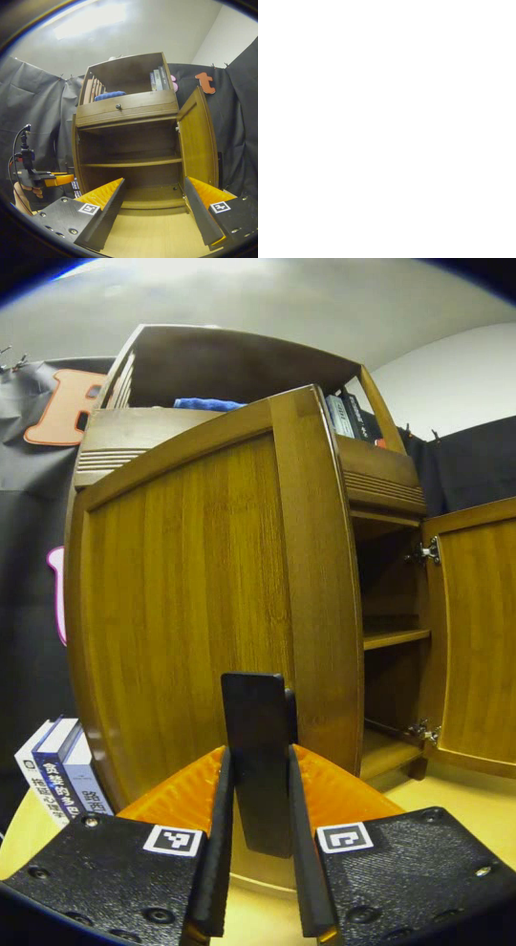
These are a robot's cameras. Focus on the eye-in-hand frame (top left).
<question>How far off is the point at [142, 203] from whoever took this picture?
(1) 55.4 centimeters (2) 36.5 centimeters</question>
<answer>1</answer>
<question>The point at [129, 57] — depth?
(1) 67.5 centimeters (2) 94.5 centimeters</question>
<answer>1</answer>
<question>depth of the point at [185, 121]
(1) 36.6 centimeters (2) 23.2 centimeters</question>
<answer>1</answer>
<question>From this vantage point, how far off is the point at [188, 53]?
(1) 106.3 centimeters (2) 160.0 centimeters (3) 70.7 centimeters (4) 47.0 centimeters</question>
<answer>2</answer>
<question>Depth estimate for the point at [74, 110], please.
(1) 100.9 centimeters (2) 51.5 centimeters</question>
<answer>1</answer>
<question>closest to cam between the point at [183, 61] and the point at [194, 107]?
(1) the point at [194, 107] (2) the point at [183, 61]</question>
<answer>1</answer>
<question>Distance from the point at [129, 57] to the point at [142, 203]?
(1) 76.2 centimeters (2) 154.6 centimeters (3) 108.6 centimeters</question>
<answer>3</answer>
